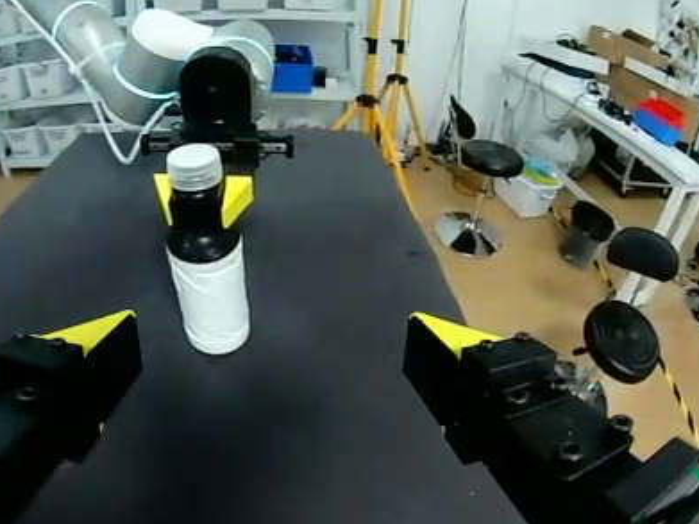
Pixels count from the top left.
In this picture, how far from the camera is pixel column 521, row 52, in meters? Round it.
Approx. 2.00 meters.

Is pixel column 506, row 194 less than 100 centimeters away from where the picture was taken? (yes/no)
No.

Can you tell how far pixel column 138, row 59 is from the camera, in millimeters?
Approx. 365 millimeters.

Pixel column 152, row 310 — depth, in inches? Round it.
Approx. 15 inches.

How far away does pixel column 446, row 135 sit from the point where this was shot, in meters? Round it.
Approx. 2.58 meters.

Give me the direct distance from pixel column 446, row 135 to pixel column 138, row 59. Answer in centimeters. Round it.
Approx. 251 centimeters.

